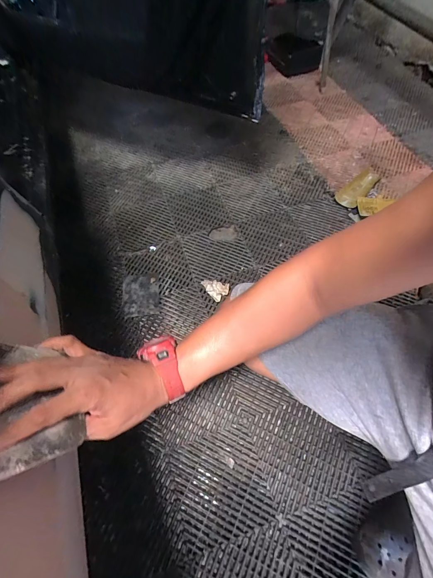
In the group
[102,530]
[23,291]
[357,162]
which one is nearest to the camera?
[23,291]

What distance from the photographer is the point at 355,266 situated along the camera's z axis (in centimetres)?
28.1

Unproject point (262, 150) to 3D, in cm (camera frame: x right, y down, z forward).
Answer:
(19.2, -57.7, 116.9)

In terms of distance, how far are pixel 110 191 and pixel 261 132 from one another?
677mm

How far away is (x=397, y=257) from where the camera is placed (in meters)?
0.246

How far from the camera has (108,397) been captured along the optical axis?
0.961ft

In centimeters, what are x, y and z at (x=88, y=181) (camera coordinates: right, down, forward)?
(-49.2, -41.2, 108.0)

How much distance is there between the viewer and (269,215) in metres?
1.014

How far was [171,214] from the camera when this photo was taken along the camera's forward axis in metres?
1.025

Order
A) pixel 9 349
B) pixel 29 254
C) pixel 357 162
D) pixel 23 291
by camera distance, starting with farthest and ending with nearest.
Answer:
pixel 357 162, pixel 29 254, pixel 23 291, pixel 9 349

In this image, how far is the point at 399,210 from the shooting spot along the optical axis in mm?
250

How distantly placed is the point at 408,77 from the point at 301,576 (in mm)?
1936

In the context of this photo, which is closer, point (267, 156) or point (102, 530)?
point (102, 530)

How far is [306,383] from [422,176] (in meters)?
1.067

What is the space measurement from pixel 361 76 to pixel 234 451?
78.10 inches

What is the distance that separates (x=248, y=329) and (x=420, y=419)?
25.4 centimetres

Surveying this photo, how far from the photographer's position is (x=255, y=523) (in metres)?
0.602

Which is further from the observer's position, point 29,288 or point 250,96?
point 250,96

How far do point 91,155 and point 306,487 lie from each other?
4.432 feet

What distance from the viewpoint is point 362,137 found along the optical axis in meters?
1.202

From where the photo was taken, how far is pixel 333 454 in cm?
66.1

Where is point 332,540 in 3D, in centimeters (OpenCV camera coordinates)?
(24.1, 52.1, 58.2)

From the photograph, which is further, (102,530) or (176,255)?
(176,255)
